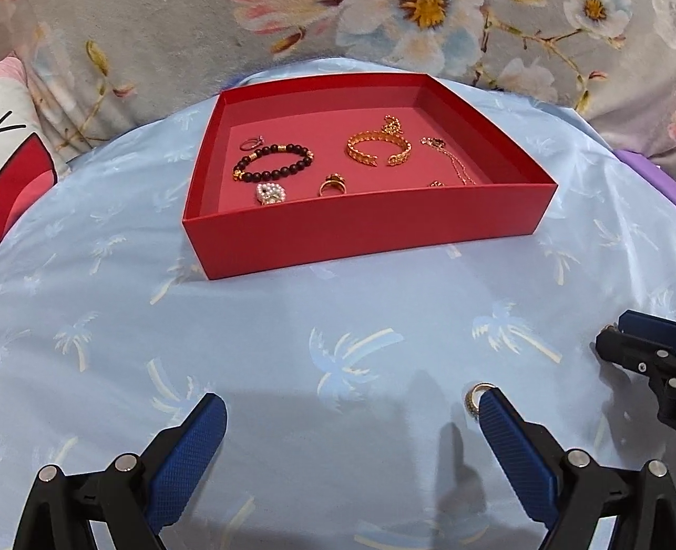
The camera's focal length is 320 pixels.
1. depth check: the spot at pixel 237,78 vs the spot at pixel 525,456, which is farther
spot at pixel 237,78
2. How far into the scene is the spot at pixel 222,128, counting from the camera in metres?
0.28
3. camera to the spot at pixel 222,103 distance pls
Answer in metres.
0.30
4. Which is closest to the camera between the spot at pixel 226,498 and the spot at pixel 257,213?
spot at pixel 226,498
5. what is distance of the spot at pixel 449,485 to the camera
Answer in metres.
0.10
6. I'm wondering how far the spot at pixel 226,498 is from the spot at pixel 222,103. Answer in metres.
0.34
